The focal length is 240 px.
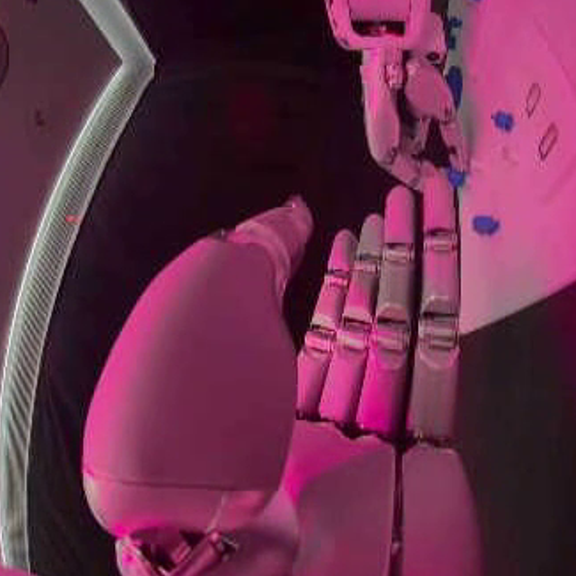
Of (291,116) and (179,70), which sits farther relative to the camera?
(179,70)

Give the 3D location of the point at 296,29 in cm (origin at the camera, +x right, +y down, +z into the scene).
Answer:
(7.0, -108.8, 96.9)

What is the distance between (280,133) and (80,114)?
143.5 centimetres

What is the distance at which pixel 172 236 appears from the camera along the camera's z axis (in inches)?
34.19

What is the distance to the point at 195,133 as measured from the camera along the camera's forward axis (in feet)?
3.258

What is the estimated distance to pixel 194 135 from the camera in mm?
995

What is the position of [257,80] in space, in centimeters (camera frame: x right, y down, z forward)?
(-13.2, -79.6, 96.9)

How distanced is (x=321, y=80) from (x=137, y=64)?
1575 millimetres

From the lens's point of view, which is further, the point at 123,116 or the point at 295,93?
the point at 123,116

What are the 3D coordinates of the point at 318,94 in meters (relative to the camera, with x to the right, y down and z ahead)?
(0.132, -0.625, 0.843)

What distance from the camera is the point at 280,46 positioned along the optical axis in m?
0.990

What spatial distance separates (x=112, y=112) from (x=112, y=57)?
0.420 metres

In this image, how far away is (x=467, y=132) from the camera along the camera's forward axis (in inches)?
9.90

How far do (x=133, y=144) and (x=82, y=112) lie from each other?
50.5 centimetres

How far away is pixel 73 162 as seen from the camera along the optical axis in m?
1.003

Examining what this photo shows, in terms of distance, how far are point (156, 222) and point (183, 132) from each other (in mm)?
424

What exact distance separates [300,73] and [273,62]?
0.188 meters

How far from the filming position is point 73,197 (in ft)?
3.225

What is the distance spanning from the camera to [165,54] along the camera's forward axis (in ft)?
4.368

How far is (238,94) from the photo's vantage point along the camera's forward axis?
981mm

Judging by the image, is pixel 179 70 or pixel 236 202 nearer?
pixel 236 202
